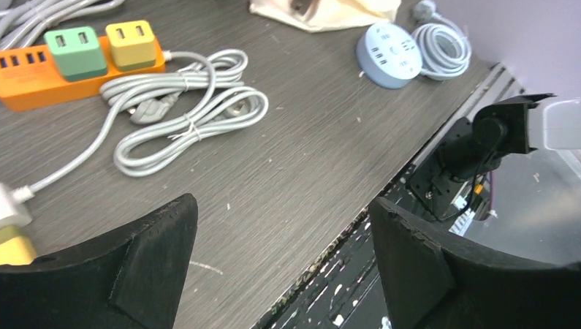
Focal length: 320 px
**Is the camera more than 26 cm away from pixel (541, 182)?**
Yes

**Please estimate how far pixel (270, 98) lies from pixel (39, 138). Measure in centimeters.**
It comes to 26 cm.

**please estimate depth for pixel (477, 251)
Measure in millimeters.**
Around 79 mm.

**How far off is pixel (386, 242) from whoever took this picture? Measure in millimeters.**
Around 122 mm.

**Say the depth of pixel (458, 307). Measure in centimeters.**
It's about 7 cm away.

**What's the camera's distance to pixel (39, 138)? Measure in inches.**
Roughly 12 in.

